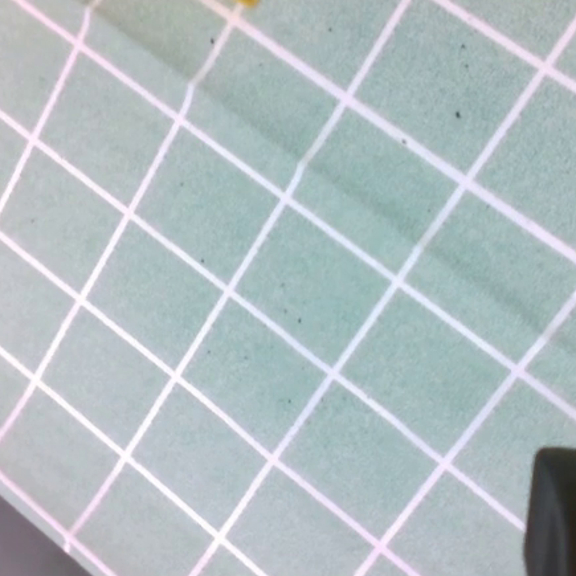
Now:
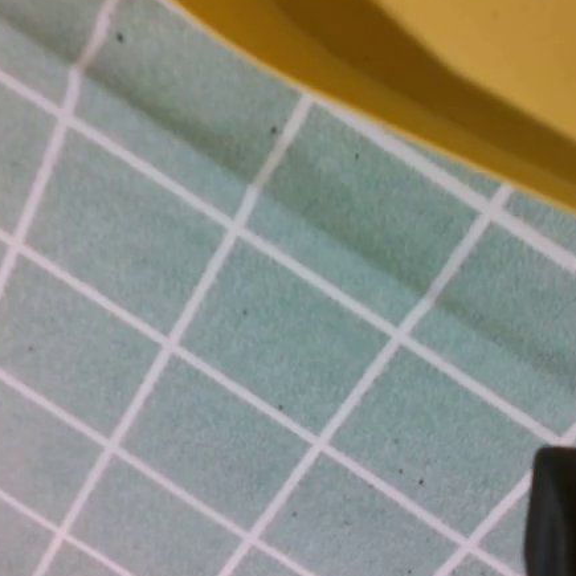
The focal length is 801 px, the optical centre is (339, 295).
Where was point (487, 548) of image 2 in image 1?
[344, 377]
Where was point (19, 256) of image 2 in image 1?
[34, 148]
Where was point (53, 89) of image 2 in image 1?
[73, 25]
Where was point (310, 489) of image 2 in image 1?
[218, 331]
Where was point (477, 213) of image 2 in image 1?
[336, 101]
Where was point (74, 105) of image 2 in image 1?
[84, 35]
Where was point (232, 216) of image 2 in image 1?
[177, 110]
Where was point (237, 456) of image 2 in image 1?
[168, 304]
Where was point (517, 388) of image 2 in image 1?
[363, 235]
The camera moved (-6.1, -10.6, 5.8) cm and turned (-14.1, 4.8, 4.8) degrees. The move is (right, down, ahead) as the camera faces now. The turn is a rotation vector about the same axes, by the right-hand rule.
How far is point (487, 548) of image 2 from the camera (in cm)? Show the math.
In image 1: (344, 377)
Lens distortion: small
With the camera's turn undone = (344, 377) rotated by (14.1, -4.8, -4.8) degrees = (275, 181)
Shift in y = 181 - 548 = -367 px
Pixels from centre = 181 - 295 = -114 px
Depth = (focal length × move down - pixels from centre × move ahead) / shift = (801 × (-10.6) - (-114) × 5.8) / (-367) = (-8490.6 - (-661.2)) / (-367) = -7829.4 / (-367) = 21.3 cm
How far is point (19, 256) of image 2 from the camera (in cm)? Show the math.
In image 1: (34, 148)
Lens distortion: small
With the camera's turn undone = (34, 148) rotated by (14.1, -4.8, -4.8) degrees = (-95, -47)
Shift in y = -47 - 256 = -303 px
Pixels from centre = -47 - 295 = -342 px
Depth = (focal length × move down - pixels from centre × move ahead) / shift = (801 × (-10.6) - (-342) × 5.8) / (-303) = (-8490.6 - (-1983.6)) / (-303) = -6507 / (-303) = 21.5 cm
